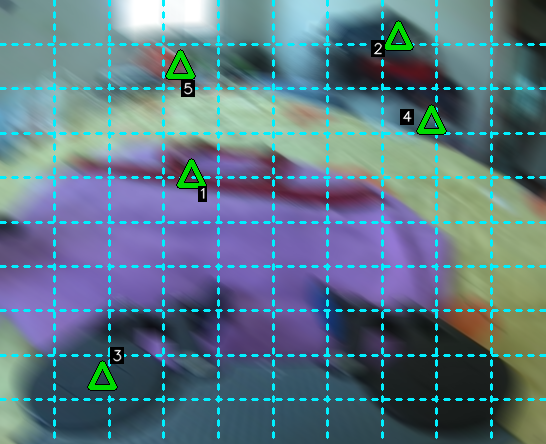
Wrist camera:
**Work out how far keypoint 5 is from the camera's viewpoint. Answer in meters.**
1.301

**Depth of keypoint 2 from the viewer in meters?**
1.189

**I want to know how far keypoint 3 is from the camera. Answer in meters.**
0.045

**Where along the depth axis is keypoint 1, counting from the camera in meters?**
0.279

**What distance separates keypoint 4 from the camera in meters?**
1.383

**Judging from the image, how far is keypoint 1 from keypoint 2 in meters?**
1.822

